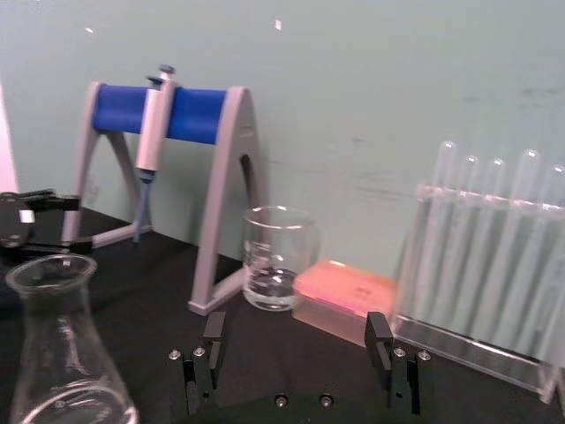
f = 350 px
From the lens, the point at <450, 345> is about 40 centimeters away.
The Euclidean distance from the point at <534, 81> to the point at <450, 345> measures 29 centimeters.
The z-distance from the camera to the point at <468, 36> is 36 centimeters.
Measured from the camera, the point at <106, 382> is 23 centimeters away.
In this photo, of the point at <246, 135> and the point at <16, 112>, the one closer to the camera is the point at <246, 135>.
